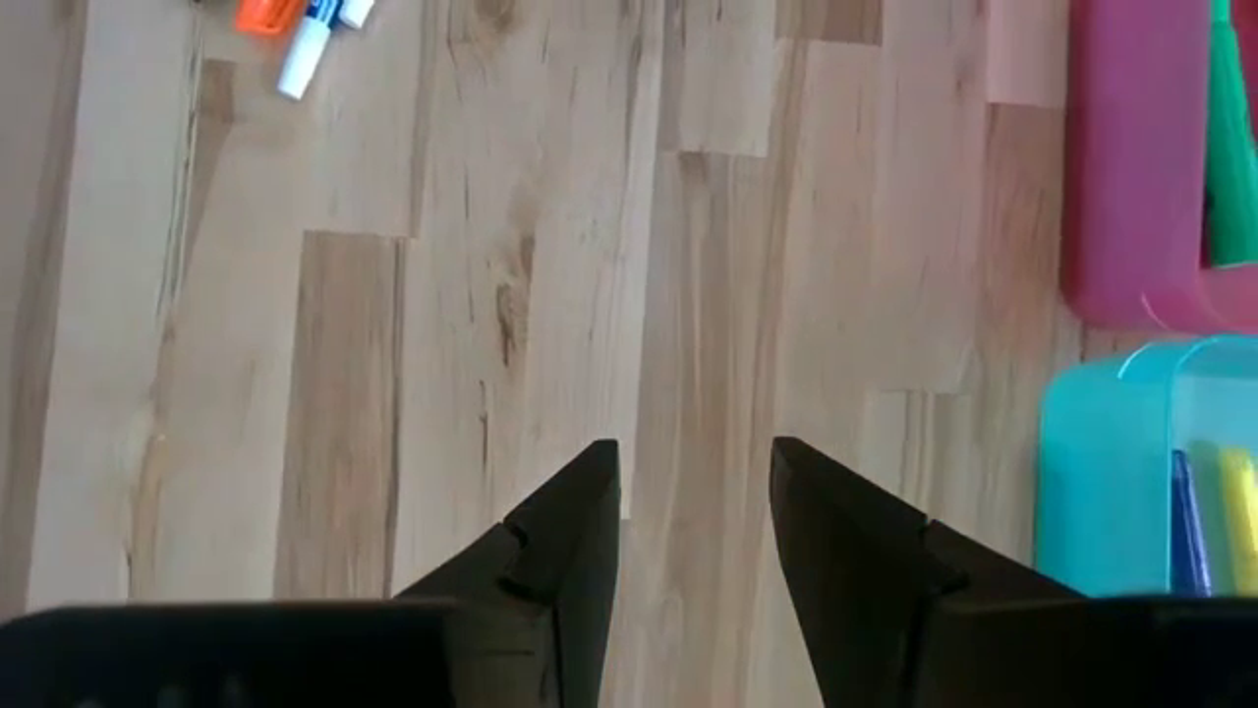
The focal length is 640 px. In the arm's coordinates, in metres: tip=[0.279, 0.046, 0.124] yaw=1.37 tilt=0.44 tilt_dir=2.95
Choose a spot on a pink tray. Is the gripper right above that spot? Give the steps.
Pink tray: pixel (1137, 282)
Going straight down, the gripper lands at: (669, 429)
Gap right in the image ≈ 0.152 m
Gap up in the image ≈ 0.050 m
Image right, in the arm's axes = (cos(yaw), sin(yaw)) = (cos(1.37), sin(1.37)) = (0.199, 0.980)
Image up, in the arm's axes = (-sin(yaw), cos(yaw)) = (-0.980, 0.199)
Move = gap right × image right + gap up × image up = 0.152 × (0.199, 0.980) + 0.050 × (-0.980, 0.199) = (-0.019, 0.159) m
New position = tip + move = (0.279, 0.046) + (-0.019, 0.159) = (0.260, 0.205) m
Distance to move = √((-0.019)² + 0.159²) = 0.160 m
Lined up (within 0.02 m)? 0.160 ≥ 0.02, so no
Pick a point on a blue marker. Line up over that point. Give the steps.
Blue marker: pixel (311, 36)
Going straight down, the gripper lands at: (669, 429)
Gap right in the image ≈ -0.136 m
Gap up in the image ≈ 0.146 m
Image right, in the arm's axes = (cos(yaw), sin(yaw)) = (cos(1.37), sin(1.37)) = (0.199, 0.980)
Image up, in the arm's axes = (-sin(yaw), cos(yaw)) = (-0.980, 0.199)
Move = gap right × image right + gap up × image up = -0.136 × (0.199, 0.980) + 0.146 × (-0.980, 0.199) = (-0.170, -0.104) m
New position = tip + move = (0.279, 0.046) + (-0.170, -0.104) = (0.109, -0.058) m
Distance to move = √((-0.170)² + (-0.104)²) = 0.199 m
Lined up already (within 0.02 m)? 0.199 ≥ 0.02, so no
